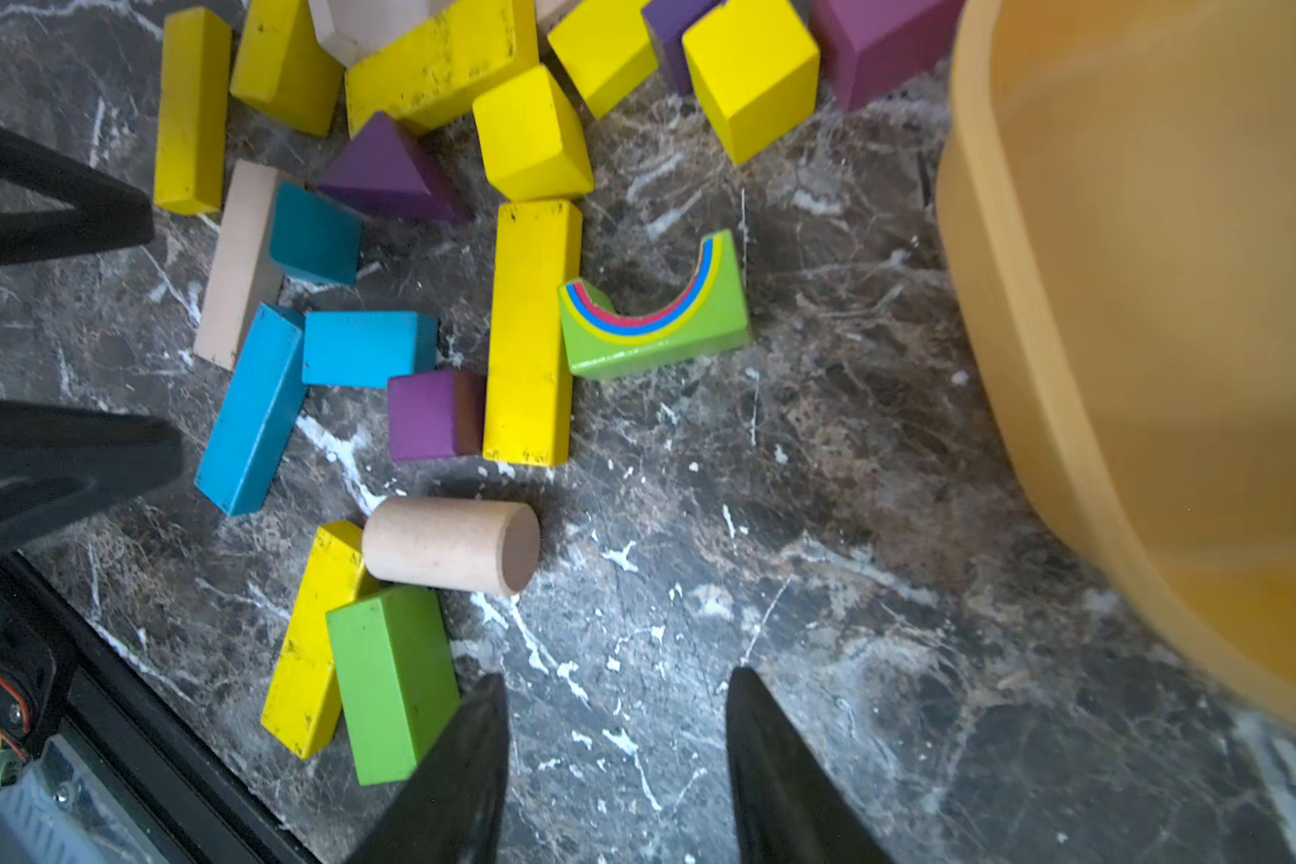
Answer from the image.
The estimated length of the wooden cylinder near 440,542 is 6.5 cm.
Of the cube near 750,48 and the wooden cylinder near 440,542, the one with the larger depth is the wooden cylinder.
